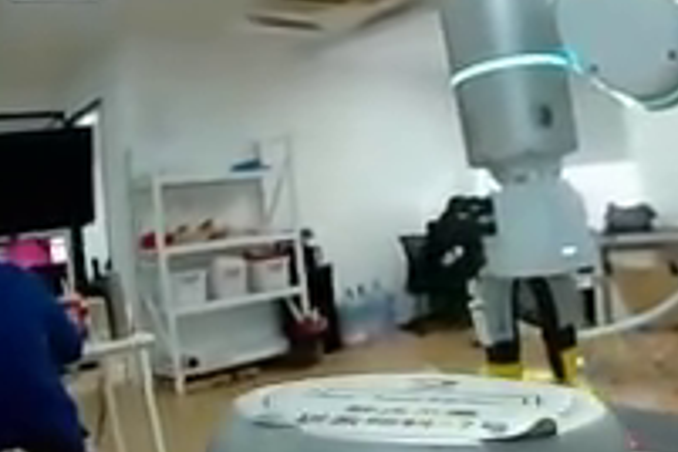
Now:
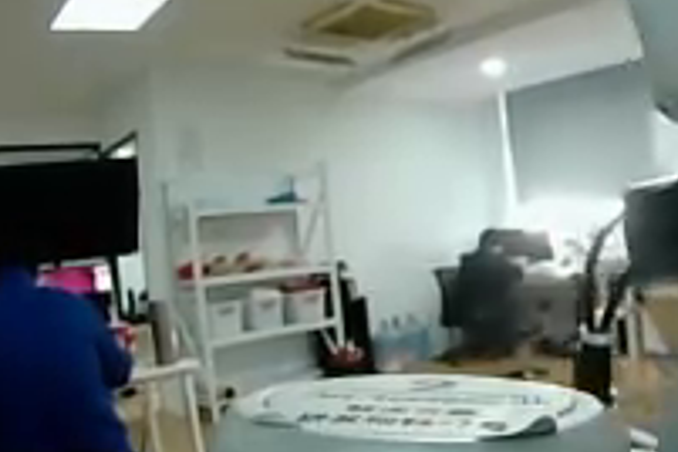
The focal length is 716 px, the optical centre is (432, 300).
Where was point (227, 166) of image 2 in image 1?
[192, 134]
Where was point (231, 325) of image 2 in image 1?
[194, 294]
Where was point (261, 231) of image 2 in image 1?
[226, 198]
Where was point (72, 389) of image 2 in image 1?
[21, 368]
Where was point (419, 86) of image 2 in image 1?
[388, 51]
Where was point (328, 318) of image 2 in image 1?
[293, 286]
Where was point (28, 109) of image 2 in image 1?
out of view
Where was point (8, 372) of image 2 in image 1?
out of view
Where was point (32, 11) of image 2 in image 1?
out of view
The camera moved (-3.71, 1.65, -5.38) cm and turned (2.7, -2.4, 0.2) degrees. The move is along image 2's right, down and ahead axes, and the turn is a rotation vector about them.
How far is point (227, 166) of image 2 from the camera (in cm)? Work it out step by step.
Same point in image 1: (192, 134)
Lens distortion: too large to triangulate
Depth ≈ 514.3 cm
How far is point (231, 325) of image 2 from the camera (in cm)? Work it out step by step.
Same point in image 1: (194, 294)
Lens distortion: too large to triangulate
Depth ≈ 489.9 cm
